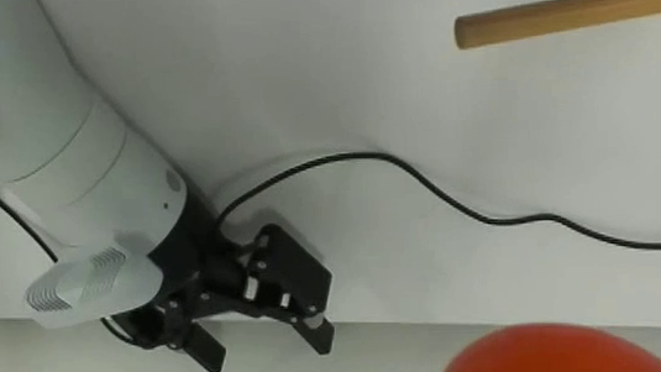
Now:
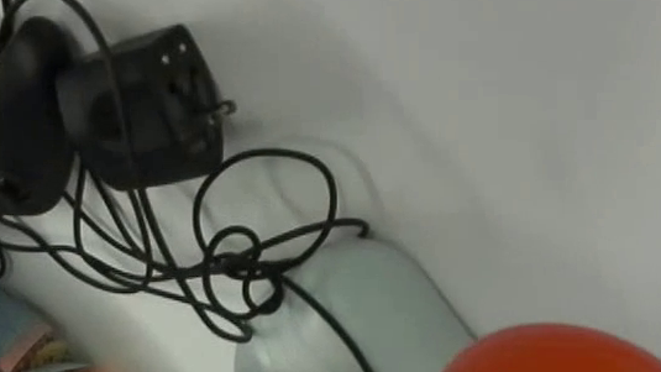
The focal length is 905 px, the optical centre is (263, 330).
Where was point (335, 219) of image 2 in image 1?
out of view
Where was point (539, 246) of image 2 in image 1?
out of view
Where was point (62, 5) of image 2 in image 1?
out of view
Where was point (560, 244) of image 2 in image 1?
out of view
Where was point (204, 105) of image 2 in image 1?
out of view
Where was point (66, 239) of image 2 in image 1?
out of view
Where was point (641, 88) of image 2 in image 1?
out of view
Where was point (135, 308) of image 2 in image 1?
out of view
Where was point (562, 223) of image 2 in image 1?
out of view
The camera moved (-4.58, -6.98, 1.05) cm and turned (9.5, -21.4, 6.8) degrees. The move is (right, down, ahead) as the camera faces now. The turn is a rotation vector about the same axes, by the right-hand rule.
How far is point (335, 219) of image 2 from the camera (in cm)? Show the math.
Same point in image 1: out of view, so can't triangulate
Depth by eye ≈ 47.2 cm
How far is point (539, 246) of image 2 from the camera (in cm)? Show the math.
Same point in image 1: out of view, so can't triangulate
Depth by eye ≈ 44.8 cm
